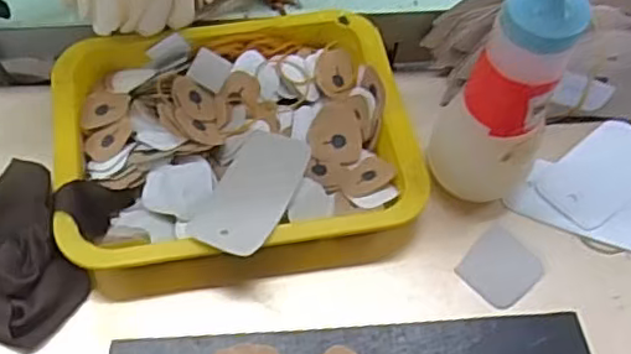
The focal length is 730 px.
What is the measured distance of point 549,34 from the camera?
411 millimetres

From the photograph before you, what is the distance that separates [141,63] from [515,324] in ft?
1.085

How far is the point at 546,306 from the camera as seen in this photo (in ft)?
1.689

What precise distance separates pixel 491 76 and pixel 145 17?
0.252 meters

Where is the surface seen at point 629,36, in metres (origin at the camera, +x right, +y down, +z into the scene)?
(0.232, -0.106, 0.574)

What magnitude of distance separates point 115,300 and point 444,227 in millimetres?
239

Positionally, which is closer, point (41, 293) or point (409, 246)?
point (41, 293)

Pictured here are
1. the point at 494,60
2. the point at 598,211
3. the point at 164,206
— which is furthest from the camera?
the point at 598,211

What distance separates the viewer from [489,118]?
477mm

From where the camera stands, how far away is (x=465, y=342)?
0.479 metres

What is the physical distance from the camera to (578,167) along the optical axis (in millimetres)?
570

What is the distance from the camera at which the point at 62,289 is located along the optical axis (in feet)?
1.594

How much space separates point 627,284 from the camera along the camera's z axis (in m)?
0.529

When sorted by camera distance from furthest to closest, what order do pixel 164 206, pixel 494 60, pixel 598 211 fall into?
pixel 598 211 > pixel 164 206 > pixel 494 60

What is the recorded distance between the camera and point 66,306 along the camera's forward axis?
1.597ft

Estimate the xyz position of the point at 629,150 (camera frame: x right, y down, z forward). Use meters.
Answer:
(0.234, -0.021, 0.581)

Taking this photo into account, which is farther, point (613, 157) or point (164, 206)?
point (613, 157)

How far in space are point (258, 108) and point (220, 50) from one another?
0.062 meters

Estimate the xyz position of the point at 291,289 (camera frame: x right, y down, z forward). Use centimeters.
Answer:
(-1.7, 7.7, 50.9)

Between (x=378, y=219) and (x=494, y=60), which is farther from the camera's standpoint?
(x=378, y=219)

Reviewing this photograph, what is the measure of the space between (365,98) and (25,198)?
0.262 metres

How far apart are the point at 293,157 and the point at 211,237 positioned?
0.084 meters

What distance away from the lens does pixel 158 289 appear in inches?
19.88
